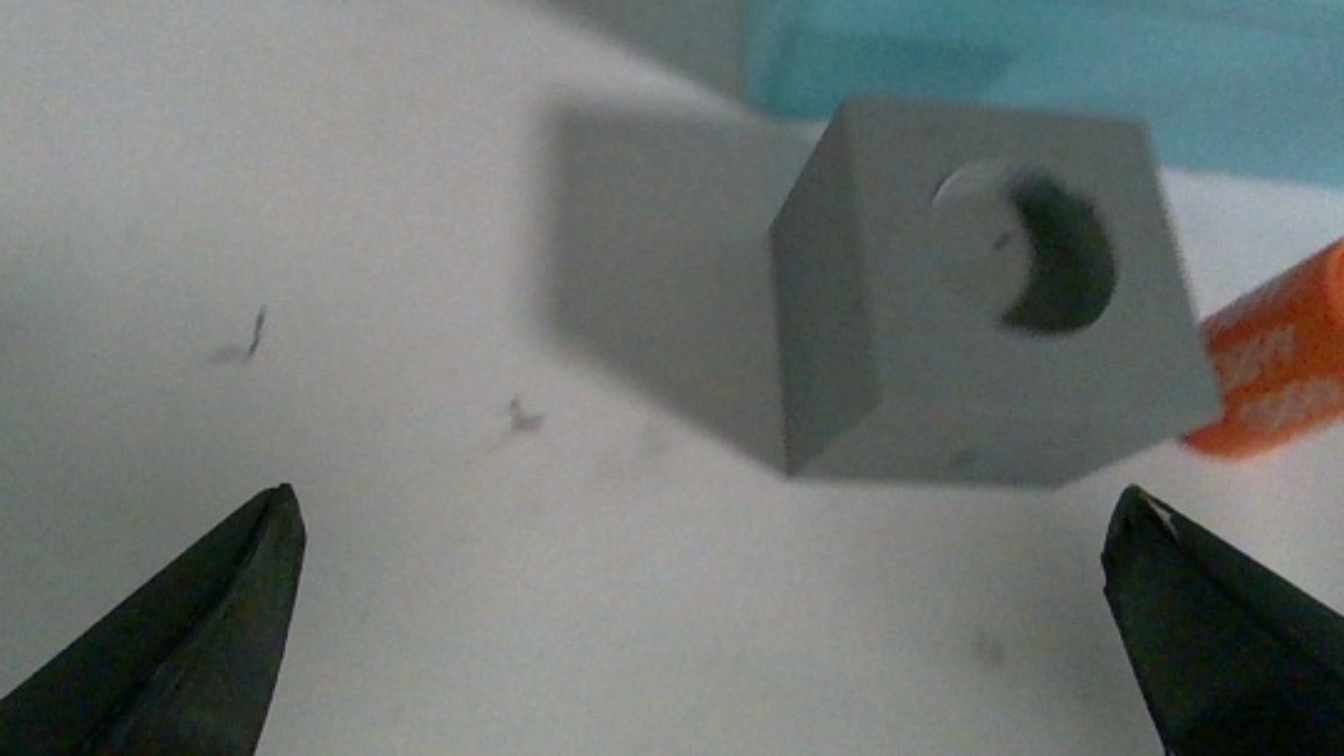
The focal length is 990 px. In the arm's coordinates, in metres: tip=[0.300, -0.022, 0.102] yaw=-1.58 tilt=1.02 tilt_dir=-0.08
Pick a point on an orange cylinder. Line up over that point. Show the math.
Orange cylinder: pixel (1298, 348)
Spot straight below the gripper: (526, 702)
Offset right in the image ~ 0.205 m
Offset up in the image ~ 0.088 m
Image right, in the arm's axes = (cos(yaw), sin(yaw)) = (cos(-1.58), sin(-1.58)) = (-0.009, -1.000)
Image up, in the arm's axes = (-sin(yaw), cos(yaw)) = (1.000, -0.009)
Move = offset right * image right + offset up * image up = 0.205 * (-0.009, -1.000) + 0.088 * (1.000, -0.009) = (0.086, -0.206) m
Goal = tip + move = (0.300, -0.022) + (0.086, -0.206) = (0.386, -0.228) m
Length of the move = sqrt(0.086**2 + (-0.206)**2) = 0.223 m
Lined up before moving (within 0.02 m)? 0.223 >= 0.02, so no
